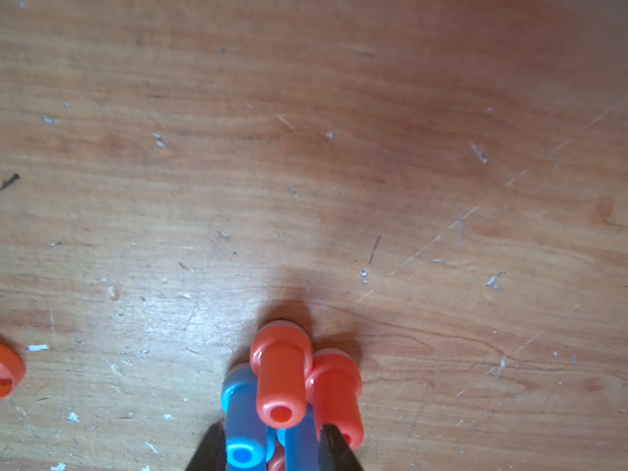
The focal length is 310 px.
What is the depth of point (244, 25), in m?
0.093
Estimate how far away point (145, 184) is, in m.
0.113
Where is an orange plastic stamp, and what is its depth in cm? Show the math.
Location: (281, 355)
Edges: (255, 374), (306, 374)
Size in the image = 306 - 255 = 51 px
Physical size: about 1.9 cm
Depth = focal length * physical size / size in the image = 310 * 1.9 / 51 = 11.5 cm
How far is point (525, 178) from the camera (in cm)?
10.8
